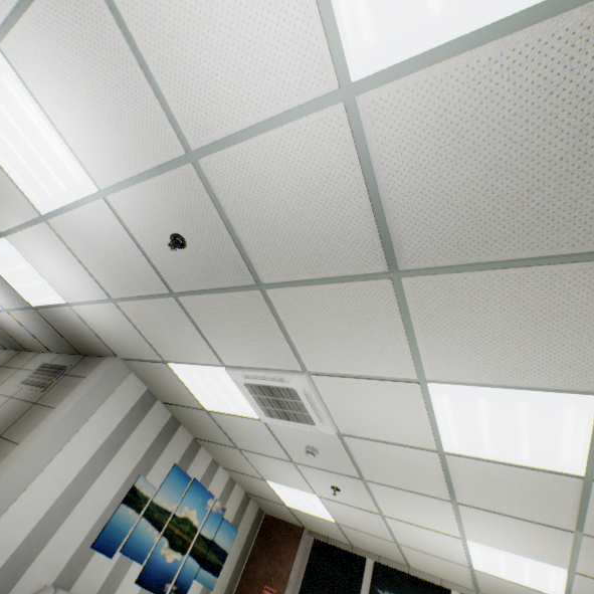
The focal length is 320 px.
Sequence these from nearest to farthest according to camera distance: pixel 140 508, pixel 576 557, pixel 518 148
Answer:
pixel 518 148, pixel 576 557, pixel 140 508

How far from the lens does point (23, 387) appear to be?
486 centimetres

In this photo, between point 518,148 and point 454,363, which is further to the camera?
point 454,363

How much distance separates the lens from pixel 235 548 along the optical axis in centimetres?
628

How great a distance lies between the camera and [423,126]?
1.39 metres

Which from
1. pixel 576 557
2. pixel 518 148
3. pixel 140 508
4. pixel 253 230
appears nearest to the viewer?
pixel 518 148

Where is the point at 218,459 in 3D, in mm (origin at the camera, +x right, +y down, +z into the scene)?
(-1419, 2922, 5830)

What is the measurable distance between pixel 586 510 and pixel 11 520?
216 inches

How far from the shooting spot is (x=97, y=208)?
2.55 metres

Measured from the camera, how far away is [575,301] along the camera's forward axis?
5.42 ft

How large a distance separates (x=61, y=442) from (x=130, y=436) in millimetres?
908

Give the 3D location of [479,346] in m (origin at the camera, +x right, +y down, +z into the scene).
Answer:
(1.14, 0.31, 2.05)

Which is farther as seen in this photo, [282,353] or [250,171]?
[282,353]

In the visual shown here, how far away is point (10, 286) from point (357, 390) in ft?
15.6

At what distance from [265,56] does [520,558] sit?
213 inches

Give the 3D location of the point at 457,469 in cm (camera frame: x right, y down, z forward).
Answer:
(150, 161, 308)

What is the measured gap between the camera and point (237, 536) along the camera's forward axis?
20.8 ft

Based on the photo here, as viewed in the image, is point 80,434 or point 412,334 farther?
point 80,434

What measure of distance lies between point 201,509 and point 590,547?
5.19 metres

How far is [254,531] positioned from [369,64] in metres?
8.07

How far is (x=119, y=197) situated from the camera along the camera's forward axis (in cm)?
237

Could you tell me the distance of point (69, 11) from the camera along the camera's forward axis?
5.27 ft

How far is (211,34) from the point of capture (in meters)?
1.45
